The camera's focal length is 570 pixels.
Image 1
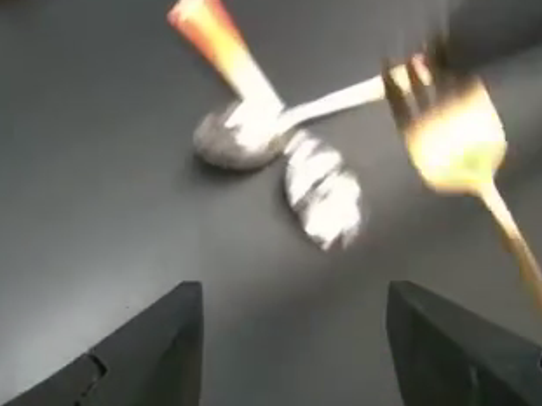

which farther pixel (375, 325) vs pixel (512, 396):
Pixel (375, 325).
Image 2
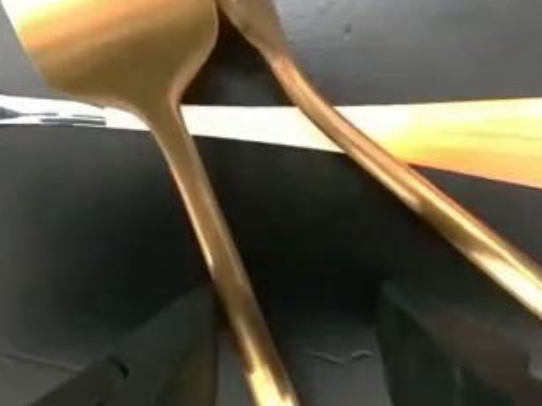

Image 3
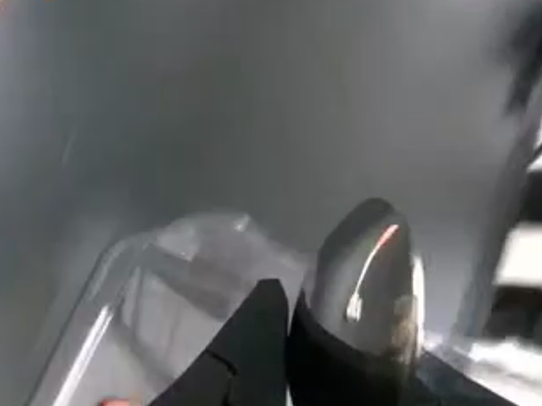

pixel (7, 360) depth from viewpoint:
27 centimetres.
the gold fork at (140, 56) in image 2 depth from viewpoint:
9 centimetres.
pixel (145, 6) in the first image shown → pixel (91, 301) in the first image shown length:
20 centimetres.
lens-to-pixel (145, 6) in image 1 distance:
38 centimetres.
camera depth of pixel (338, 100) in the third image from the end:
39 centimetres.
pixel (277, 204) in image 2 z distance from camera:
11 centimetres.
